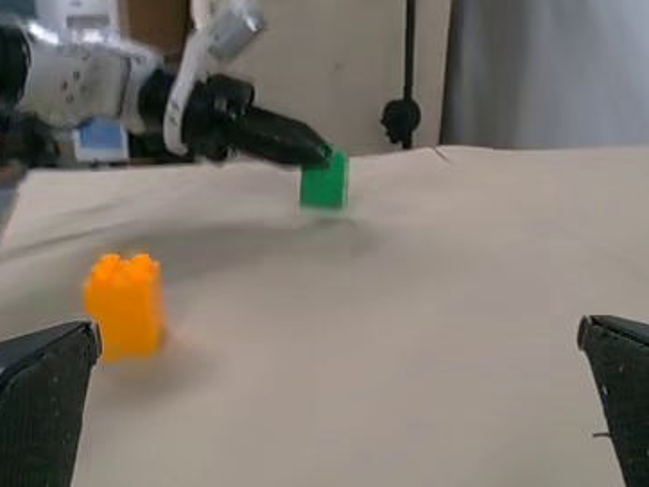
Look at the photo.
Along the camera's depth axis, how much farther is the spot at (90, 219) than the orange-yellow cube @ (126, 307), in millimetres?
188
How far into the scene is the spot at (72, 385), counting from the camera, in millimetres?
91
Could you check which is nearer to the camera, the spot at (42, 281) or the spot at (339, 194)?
spot at (42, 281)
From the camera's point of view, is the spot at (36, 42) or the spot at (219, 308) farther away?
spot at (36, 42)
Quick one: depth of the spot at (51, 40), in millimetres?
456
